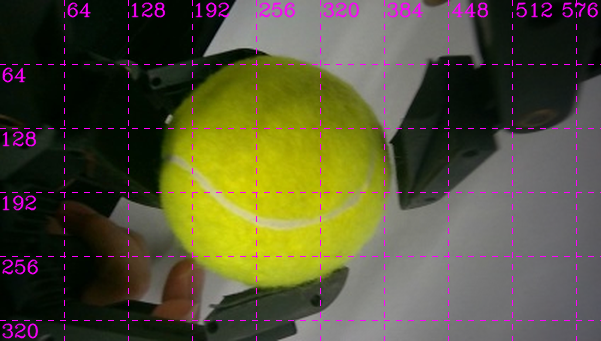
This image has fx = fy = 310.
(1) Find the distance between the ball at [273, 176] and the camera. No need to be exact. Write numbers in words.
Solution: Seven centimetres.
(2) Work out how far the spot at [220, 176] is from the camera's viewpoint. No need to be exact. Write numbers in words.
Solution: Seven centimetres.
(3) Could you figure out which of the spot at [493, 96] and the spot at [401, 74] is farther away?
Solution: The spot at [401, 74].
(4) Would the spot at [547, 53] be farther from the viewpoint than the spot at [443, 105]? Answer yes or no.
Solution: No.
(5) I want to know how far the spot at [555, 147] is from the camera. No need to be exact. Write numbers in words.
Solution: Sixteen centimetres.
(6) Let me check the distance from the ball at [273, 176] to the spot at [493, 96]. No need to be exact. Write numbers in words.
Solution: Five centimetres.
